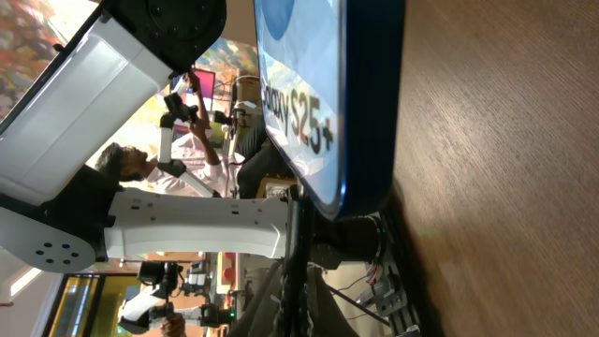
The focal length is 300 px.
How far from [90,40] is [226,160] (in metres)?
1.861

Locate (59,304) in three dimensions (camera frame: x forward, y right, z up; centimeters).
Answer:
(361.1, -284.9, -164.1)

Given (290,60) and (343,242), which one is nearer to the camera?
(290,60)

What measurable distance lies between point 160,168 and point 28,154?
135.7 cm

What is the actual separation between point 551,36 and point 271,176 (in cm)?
170.2

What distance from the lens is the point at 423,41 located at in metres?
0.424

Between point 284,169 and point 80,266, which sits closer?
point 80,266

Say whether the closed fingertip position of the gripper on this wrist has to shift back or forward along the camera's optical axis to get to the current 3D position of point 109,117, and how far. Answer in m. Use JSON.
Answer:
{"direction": "forward", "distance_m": 0.140}

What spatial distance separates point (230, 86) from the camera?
7.979 ft

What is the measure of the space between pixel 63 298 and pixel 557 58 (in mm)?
4857

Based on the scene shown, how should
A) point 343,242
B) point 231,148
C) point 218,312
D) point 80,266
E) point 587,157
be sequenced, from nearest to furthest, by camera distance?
point 587,157 < point 80,266 < point 343,242 < point 218,312 < point 231,148

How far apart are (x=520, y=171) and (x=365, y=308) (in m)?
0.272

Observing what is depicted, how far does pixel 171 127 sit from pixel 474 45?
136.2 centimetres

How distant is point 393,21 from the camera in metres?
0.032

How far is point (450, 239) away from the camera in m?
0.346

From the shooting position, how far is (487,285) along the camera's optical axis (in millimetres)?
299

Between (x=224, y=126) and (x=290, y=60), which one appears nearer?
(x=290, y=60)

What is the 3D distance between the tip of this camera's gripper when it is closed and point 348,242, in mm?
319

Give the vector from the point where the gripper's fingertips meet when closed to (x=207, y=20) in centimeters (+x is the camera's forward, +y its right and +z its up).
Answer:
(10.5, -5.9, 13.3)

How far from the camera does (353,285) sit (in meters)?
0.526

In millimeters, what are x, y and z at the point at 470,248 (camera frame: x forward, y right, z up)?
(322, 185, -86)

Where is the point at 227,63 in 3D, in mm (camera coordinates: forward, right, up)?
(2475, -562, 855)

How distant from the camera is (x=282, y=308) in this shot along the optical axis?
0.219 feet

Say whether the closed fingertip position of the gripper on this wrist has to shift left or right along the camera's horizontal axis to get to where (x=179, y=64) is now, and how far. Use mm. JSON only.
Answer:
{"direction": "left", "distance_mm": 85}

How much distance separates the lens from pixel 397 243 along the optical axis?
0.415 meters

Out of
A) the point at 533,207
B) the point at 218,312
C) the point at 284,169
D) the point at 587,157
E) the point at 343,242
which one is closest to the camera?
the point at 587,157

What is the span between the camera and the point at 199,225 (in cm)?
33.2
